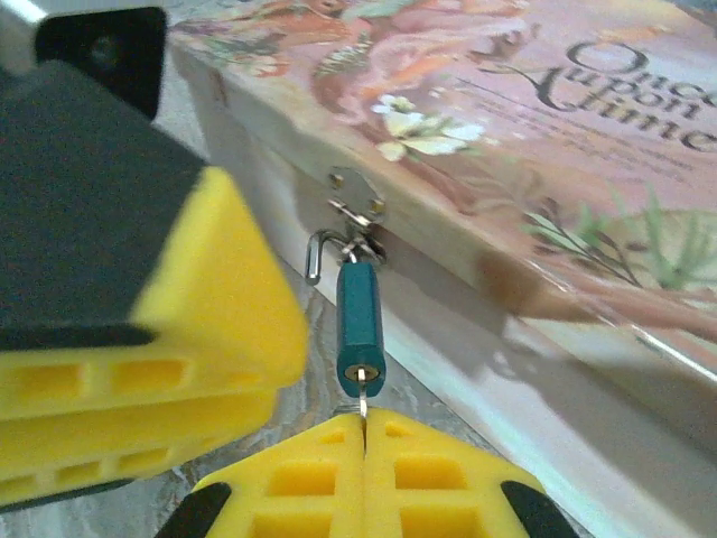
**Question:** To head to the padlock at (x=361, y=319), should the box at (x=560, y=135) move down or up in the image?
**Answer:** down

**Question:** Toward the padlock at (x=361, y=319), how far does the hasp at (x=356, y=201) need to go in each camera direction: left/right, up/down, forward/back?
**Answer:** 0.0 inches right, then 1.2 inches down, then 1.0 inches back

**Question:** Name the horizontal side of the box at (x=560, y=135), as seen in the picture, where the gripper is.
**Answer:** left

